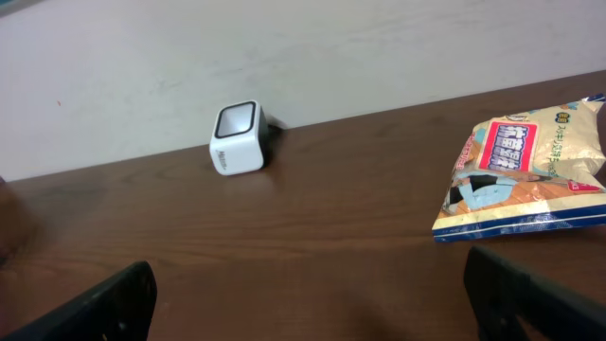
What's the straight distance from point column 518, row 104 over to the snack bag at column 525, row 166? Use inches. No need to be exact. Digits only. 9
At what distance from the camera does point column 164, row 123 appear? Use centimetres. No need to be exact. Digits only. 67
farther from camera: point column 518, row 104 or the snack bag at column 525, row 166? point column 518, row 104
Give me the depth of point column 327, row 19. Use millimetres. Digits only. 506
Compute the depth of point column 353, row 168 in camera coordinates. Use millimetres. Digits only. 456
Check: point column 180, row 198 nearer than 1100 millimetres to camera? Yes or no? yes
